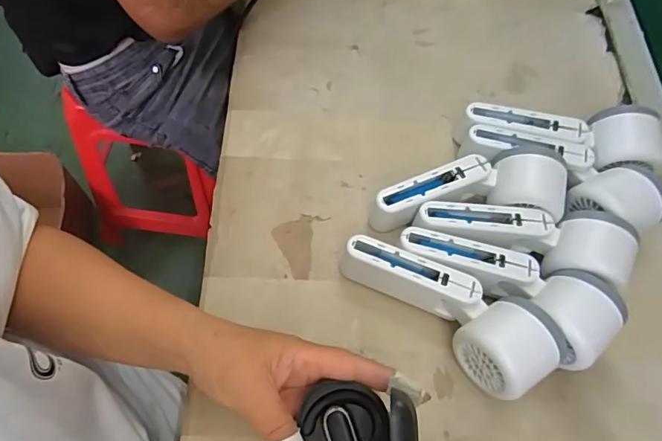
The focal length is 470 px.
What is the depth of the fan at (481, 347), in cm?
35.9
